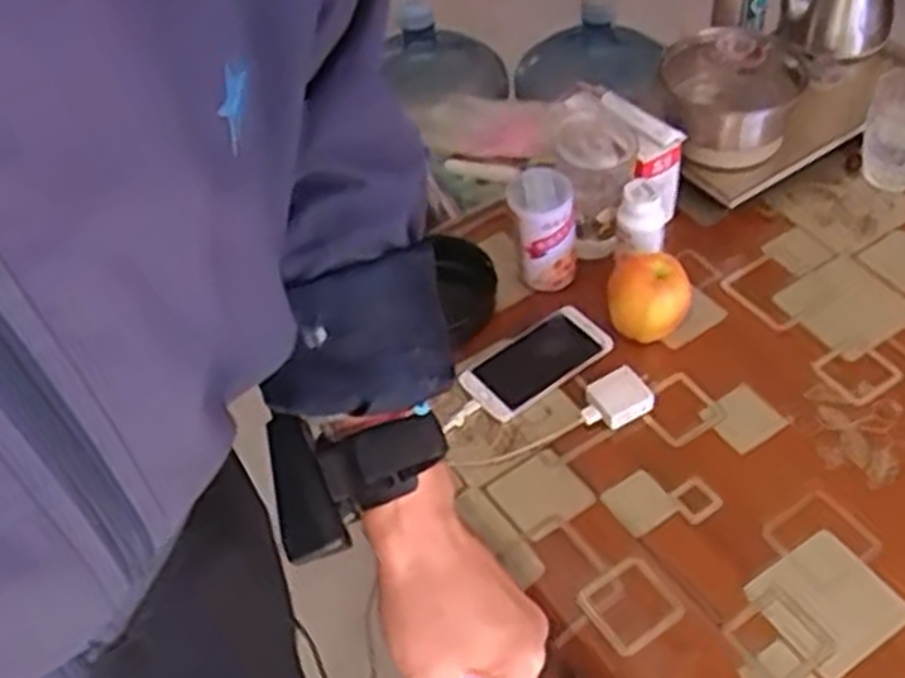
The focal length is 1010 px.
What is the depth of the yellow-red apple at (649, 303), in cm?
99.2
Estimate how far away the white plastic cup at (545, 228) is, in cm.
102.8
